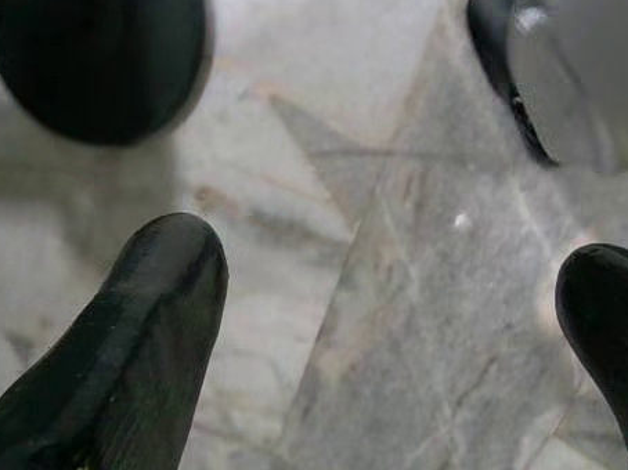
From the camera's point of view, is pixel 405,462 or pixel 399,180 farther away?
pixel 405,462

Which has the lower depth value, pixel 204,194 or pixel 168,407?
pixel 168,407

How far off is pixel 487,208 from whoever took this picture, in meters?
0.58 m

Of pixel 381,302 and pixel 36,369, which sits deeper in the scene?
pixel 381,302

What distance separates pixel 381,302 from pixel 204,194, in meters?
0.24 m

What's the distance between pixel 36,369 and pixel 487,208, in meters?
0.56 m

